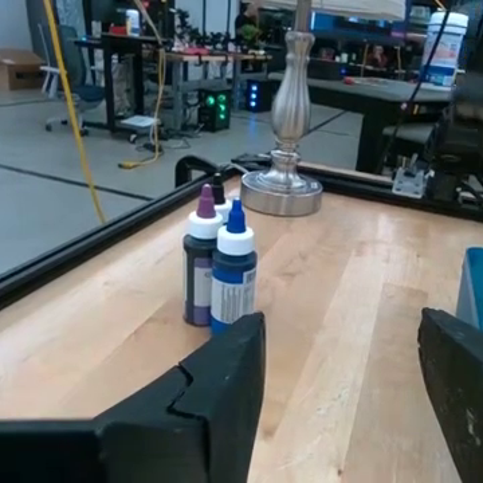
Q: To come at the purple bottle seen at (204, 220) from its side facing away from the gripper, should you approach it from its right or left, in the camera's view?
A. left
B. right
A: A.
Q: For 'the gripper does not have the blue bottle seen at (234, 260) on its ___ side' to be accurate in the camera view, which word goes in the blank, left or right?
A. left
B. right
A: B.
